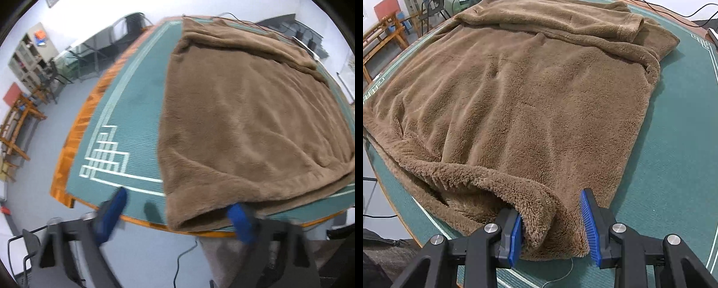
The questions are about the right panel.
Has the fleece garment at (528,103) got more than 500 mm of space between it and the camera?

No.

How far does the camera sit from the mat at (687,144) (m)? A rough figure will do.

The mat at (687,144) sits 0.17 m from the camera.

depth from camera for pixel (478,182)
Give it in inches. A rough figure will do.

From where the picture was taken, pixel (478,182) is about 4 in away.

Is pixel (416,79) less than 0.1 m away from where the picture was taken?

No.

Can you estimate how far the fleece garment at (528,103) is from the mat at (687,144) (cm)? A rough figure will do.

The distance of the mat at (687,144) from the fleece garment at (528,103) is about 20 cm.

